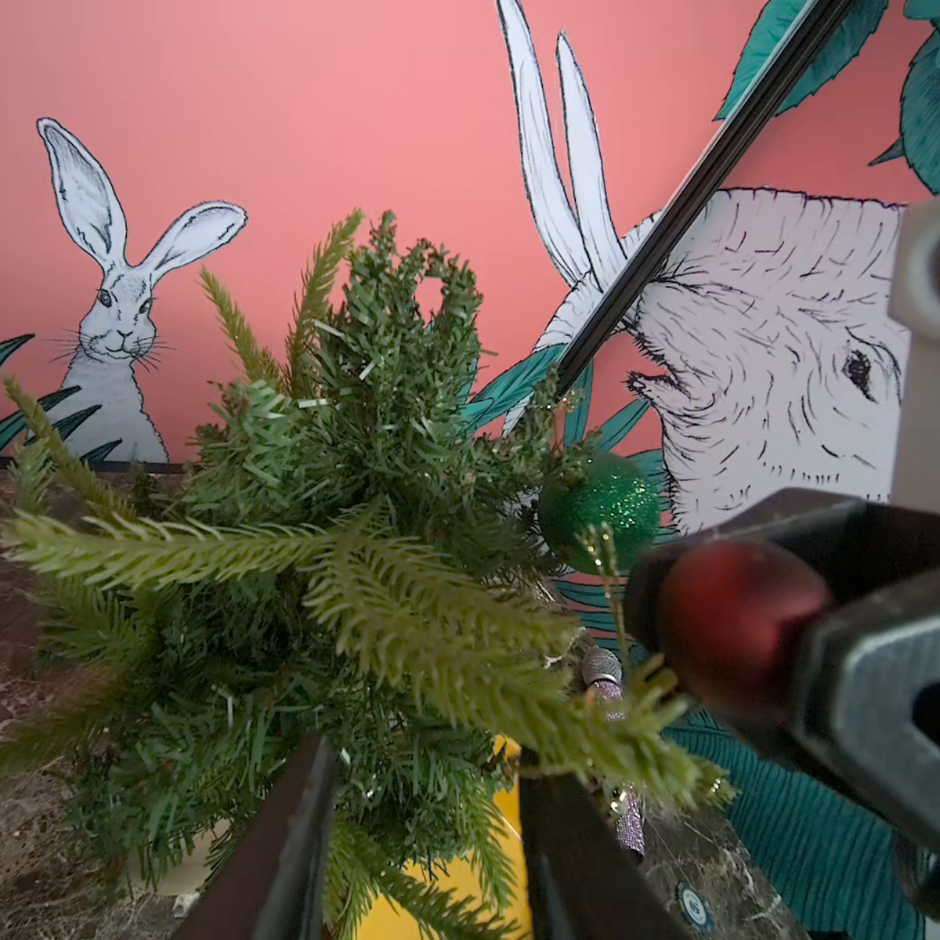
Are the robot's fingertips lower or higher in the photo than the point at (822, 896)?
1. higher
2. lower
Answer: 1
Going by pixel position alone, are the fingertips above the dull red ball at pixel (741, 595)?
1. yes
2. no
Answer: 2
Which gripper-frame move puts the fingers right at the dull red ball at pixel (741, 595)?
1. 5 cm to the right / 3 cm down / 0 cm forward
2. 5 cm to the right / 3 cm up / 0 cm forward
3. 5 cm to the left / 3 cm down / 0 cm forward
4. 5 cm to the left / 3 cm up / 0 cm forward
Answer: 2
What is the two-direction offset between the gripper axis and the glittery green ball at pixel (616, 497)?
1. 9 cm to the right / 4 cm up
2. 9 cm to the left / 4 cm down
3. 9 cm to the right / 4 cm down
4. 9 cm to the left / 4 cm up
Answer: 3
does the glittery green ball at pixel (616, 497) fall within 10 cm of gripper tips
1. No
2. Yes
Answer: 1
